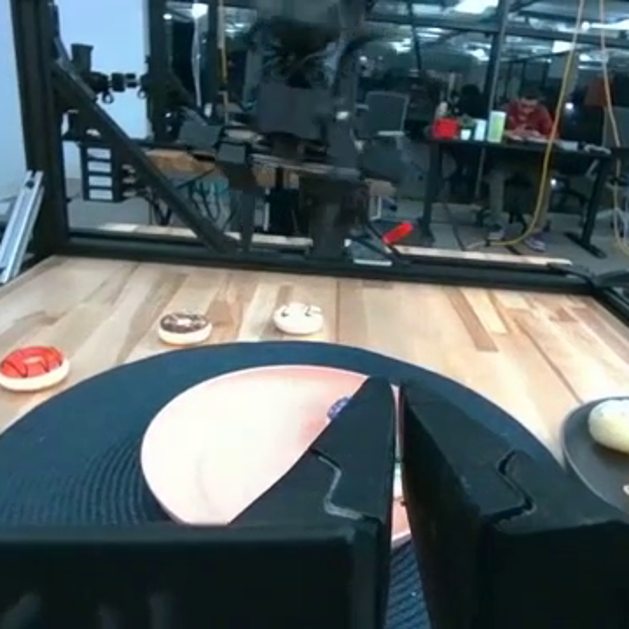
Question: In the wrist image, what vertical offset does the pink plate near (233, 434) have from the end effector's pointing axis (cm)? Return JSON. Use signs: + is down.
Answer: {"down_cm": 16.0}

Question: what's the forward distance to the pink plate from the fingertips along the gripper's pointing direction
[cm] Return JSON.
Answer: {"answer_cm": 24.4}

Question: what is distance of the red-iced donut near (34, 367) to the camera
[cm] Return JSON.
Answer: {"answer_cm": 43.6}

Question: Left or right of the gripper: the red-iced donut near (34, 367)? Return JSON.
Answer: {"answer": "left"}

